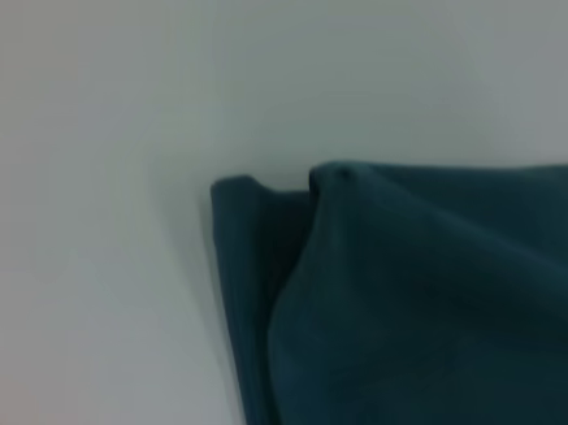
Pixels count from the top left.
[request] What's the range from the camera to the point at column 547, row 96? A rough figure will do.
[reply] approx. 35 cm
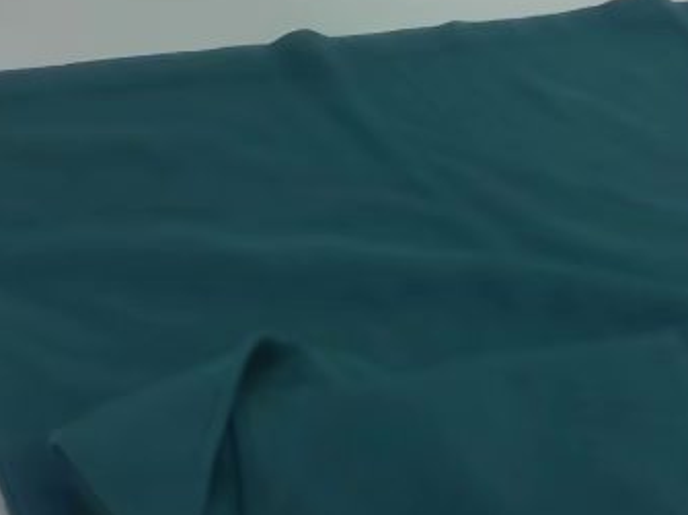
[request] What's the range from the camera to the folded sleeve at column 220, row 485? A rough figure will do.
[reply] approx. 29 cm
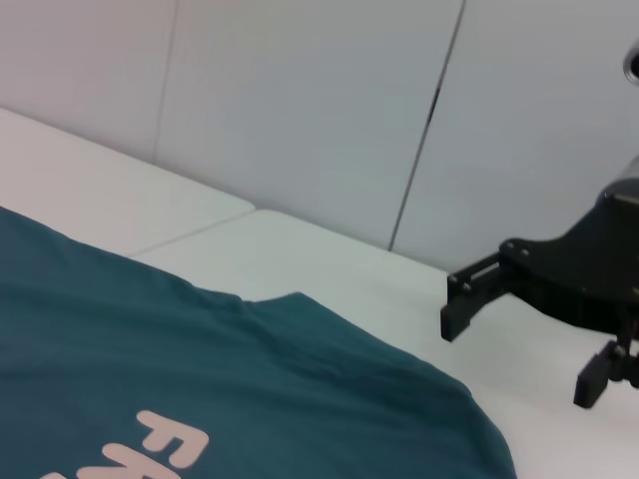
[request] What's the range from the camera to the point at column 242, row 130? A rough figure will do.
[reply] approx. 85 cm
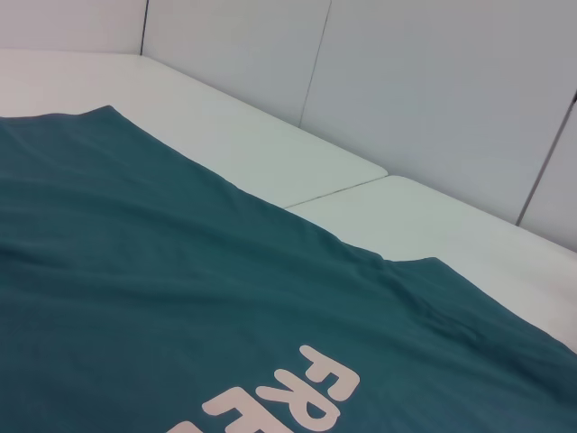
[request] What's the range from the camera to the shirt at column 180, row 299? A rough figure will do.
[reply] approx. 40 cm
